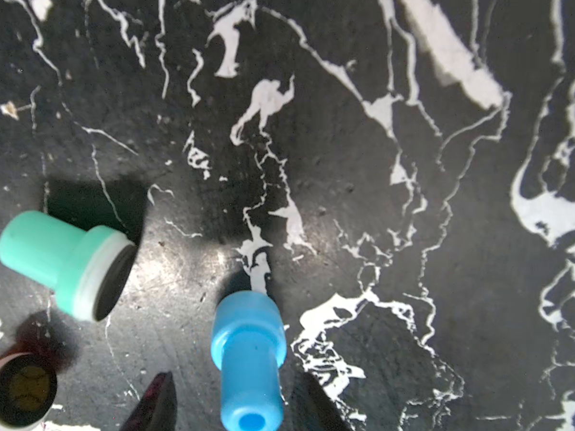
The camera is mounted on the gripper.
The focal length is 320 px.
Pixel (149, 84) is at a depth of 9 centimeters.
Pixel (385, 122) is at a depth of 10 centimeters.
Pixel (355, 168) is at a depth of 11 centimeters.
